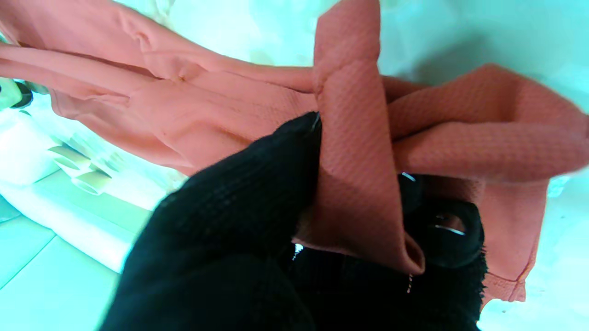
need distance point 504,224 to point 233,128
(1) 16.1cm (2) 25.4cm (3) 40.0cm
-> 1
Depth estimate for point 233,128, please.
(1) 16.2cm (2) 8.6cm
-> 1
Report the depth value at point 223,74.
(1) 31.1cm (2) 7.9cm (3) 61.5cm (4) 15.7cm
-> 4
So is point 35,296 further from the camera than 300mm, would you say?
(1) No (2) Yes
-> 2
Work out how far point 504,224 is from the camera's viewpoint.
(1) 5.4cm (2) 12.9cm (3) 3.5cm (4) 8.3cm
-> 2
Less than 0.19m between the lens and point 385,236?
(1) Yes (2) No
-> 1
